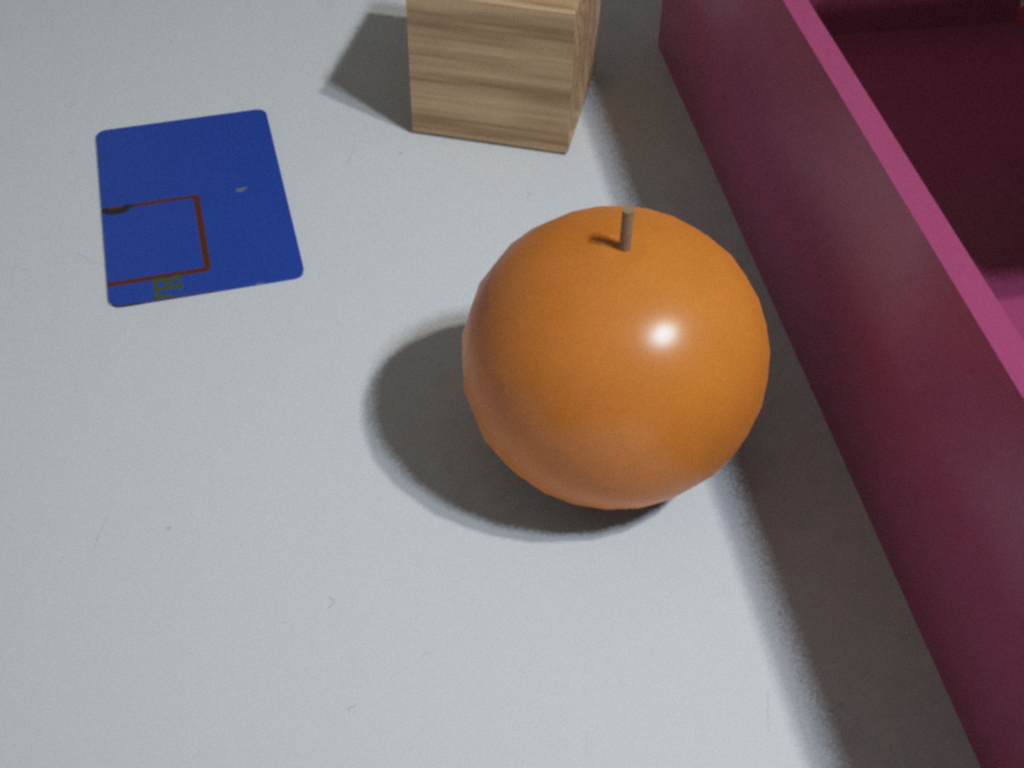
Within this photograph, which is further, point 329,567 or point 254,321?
point 254,321

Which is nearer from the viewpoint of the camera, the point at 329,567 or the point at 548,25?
the point at 329,567

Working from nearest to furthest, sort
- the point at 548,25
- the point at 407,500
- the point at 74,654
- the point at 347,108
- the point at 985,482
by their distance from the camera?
the point at 985,482 → the point at 74,654 → the point at 407,500 → the point at 548,25 → the point at 347,108

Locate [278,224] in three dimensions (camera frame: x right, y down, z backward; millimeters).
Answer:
(-69, -47, -376)

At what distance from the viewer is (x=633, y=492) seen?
0.906 ft

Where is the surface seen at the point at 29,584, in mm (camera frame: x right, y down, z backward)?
(-108, 45, -287)

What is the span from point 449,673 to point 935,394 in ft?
0.38

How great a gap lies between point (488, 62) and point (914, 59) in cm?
15.6

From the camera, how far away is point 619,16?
0.46m

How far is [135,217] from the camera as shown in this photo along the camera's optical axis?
0.38m

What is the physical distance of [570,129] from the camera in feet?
1.31

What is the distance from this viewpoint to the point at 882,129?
0.934 ft

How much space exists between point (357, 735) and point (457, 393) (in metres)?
0.10

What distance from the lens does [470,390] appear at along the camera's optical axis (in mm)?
285

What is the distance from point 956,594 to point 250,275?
0.20 metres

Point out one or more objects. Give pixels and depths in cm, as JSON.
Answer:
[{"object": "card", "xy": [193, 208], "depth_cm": 38.1}]

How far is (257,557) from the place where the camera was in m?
0.29

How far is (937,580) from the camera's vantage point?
27.0cm
